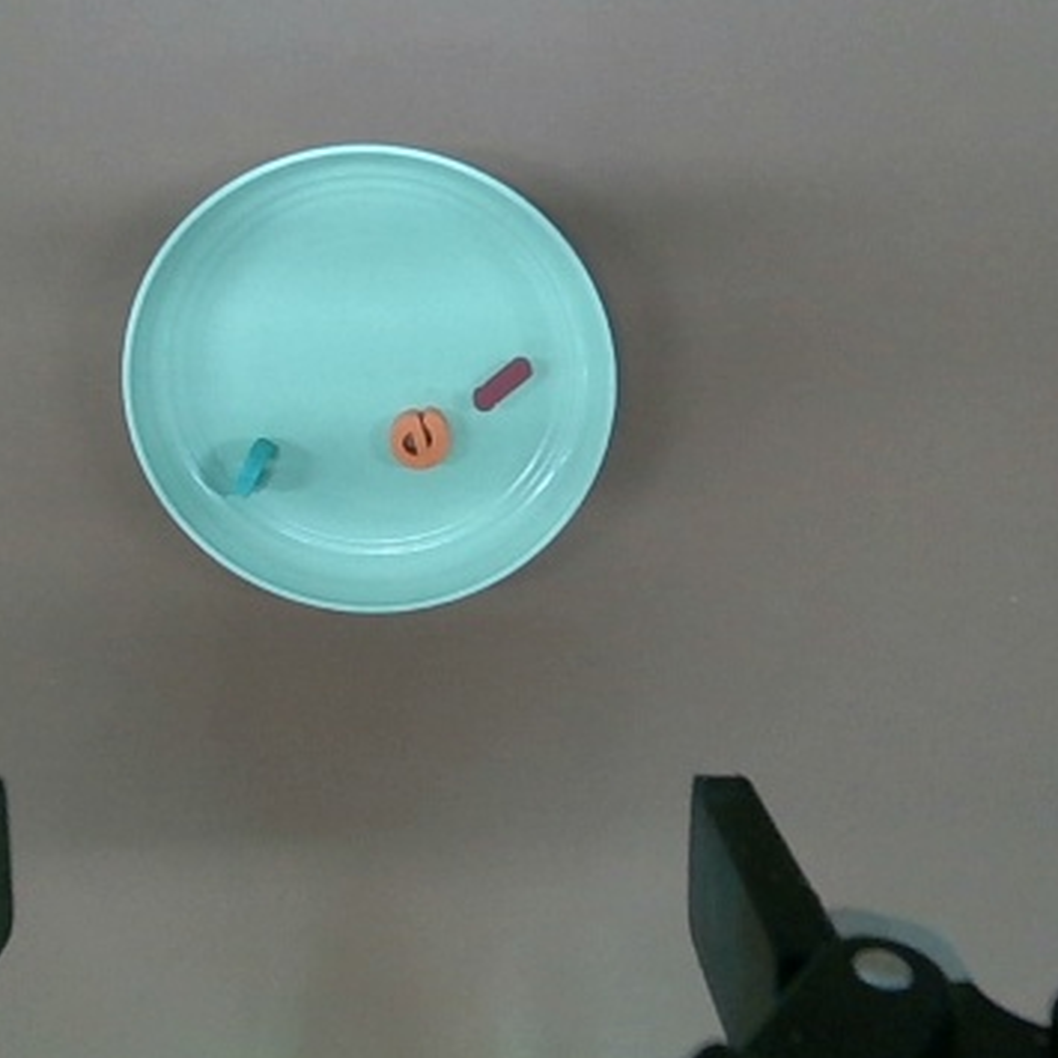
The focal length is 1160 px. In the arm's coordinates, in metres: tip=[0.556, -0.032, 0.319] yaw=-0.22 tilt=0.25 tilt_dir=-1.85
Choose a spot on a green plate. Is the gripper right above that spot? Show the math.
Green plate: at (347, 290)
Going straight down, the gripper lands at: (409, 256)
Gap right in the picture ≈ -0.026 m
Gap up in the picture ≈ -0.014 m
Picture right, in the arm's axes = (cos(yaw), sin(yaw)) = (cos(-0.22), sin(-0.22)) = (0.976, -0.218)
Picture up, in the arm's axes = (-sin(yaw), cos(yaw)) = (0.218, 0.976)
Move = gap right * picture right + gap up * picture up = -0.026 * (0.976, -0.218) + (-0.014) * (0.218, 0.976) = (-0.028, -0.008) m
New position = tip + move = (0.556, -0.032) + (-0.028, -0.008) = (0.528, -0.040) m
Length of the move = sqrt((-0.028)^2 + (-0.008)^2) = 0.029 m
Lined up (within 0.02 m)? 0.029 >= 0.02, so no
